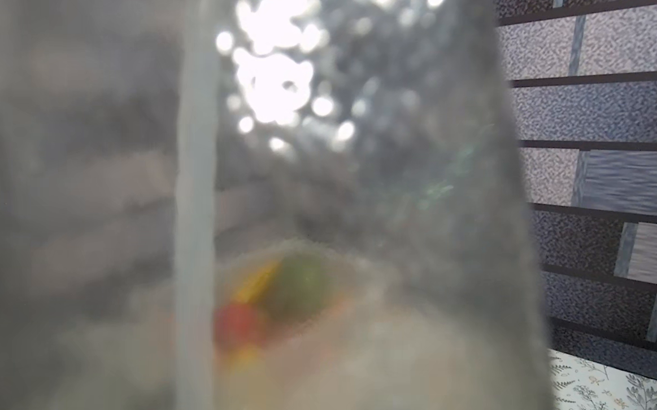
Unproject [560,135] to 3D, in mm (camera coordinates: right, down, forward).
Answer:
(339, -94, 609)

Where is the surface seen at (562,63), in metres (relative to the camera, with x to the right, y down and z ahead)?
(0.329, -0.187, 0.590)

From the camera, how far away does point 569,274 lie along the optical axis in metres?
0.636

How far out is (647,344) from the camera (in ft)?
1.969

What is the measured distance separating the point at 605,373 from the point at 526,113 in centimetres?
36.2

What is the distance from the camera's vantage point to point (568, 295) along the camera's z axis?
2.110ft

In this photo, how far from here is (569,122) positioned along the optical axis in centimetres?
60.0

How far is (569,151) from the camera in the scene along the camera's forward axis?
0.606 m

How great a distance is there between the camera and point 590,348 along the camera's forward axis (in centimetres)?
63.9

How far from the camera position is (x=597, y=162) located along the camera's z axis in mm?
592

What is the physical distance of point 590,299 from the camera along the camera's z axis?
62.8cm

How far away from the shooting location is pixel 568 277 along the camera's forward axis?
0.638 metres

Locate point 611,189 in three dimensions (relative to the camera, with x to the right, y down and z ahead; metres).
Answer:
(0.399, -0.019, 0.589)

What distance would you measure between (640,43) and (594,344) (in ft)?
1.354
